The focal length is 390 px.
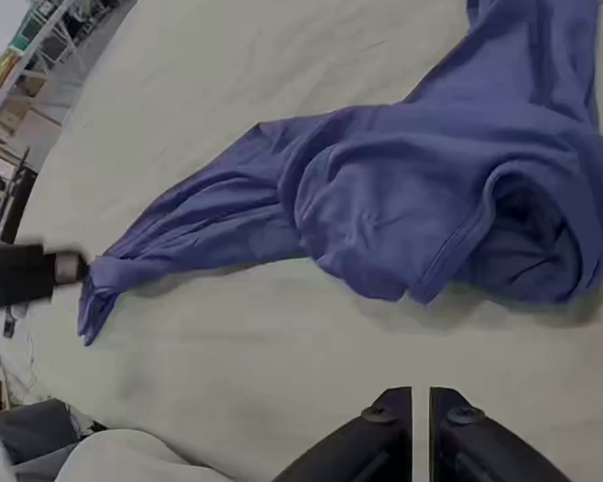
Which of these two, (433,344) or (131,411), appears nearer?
(433,344)

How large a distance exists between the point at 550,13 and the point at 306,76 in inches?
9.59

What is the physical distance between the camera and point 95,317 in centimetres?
45.9

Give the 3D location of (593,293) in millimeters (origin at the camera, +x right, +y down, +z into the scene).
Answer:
(154, 31, 165)

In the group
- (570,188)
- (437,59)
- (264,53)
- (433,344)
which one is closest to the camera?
(570,188)

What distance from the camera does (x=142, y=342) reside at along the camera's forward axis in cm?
38.5

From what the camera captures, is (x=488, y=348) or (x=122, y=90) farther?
(x=122, y=90)

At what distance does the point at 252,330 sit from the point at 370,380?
4.23 inches

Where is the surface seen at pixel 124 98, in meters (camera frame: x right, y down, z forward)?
(-0.389, -0.284, 0.747)

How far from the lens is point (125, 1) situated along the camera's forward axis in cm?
520.3

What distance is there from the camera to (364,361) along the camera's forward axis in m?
0.236

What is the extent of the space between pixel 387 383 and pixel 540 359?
0.093 meters

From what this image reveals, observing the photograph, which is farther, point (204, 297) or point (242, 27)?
point (242, 27)

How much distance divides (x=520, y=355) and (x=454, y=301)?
5.1 centimetres

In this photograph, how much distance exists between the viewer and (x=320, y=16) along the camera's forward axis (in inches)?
16.53

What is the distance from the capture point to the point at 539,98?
20.6 centimetres

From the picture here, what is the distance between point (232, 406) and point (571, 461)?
0.235m

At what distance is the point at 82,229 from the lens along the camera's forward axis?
0.610 m

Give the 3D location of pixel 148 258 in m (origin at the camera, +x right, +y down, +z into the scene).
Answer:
(-0.161, 0.019, 0.393)

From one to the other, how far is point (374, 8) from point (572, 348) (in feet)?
1.248

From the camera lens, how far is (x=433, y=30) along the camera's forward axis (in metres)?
0.303

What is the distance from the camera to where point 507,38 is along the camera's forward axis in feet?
0.773

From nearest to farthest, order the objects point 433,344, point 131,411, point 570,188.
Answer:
point 570,188 < point 433,344 < point 131,411
